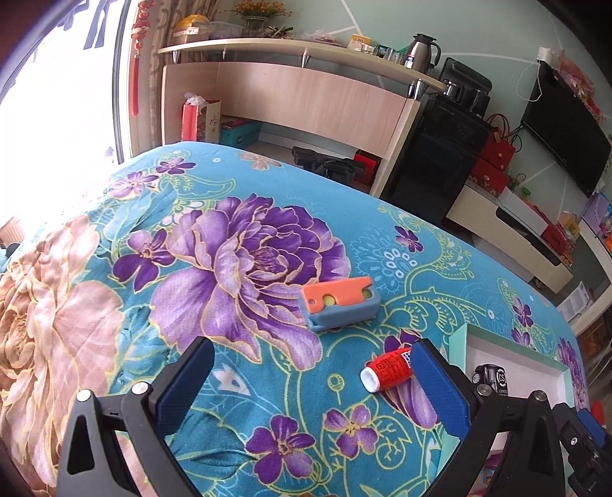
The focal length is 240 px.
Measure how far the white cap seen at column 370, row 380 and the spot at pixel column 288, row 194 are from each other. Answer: 24.8cm.
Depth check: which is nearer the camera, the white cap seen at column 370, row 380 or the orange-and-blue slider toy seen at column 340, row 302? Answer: The white cap.
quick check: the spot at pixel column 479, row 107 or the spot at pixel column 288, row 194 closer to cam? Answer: The spot at pixel column 288, row 194.
